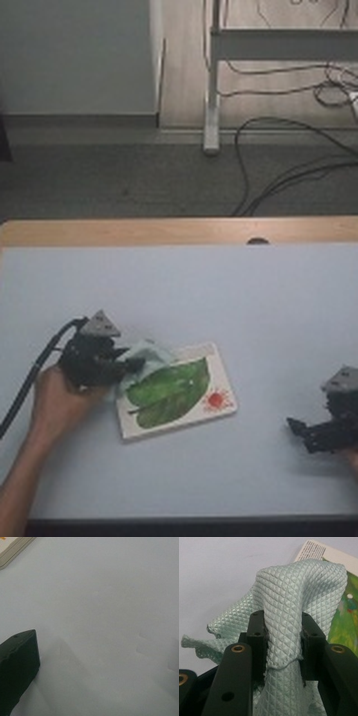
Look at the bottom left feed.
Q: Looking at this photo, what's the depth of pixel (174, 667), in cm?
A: About 9.4 cm.
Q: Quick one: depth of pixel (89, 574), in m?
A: Estimated at 0.132 m.
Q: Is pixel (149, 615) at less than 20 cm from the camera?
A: Yes
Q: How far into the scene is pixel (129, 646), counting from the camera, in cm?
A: Looks like 10.2 cm.
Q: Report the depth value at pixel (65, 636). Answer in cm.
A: Depth: 10.8 cm.
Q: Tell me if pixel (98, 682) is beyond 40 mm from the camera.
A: Yes
